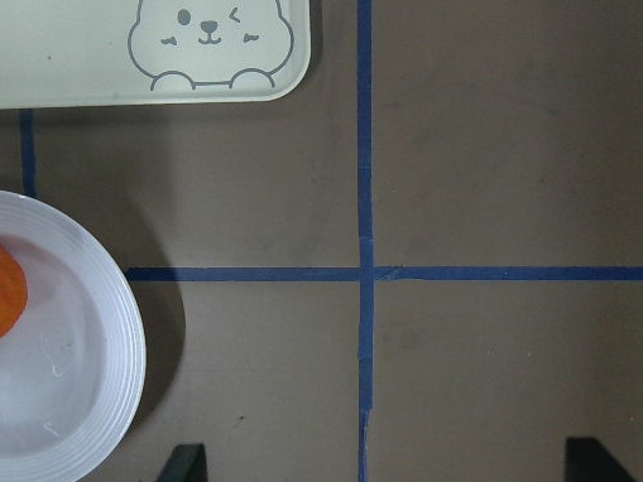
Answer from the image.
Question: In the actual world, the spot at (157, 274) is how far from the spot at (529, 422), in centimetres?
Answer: 29.1

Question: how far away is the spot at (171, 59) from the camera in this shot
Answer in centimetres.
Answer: 40.9

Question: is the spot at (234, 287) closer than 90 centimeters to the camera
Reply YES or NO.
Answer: YES.

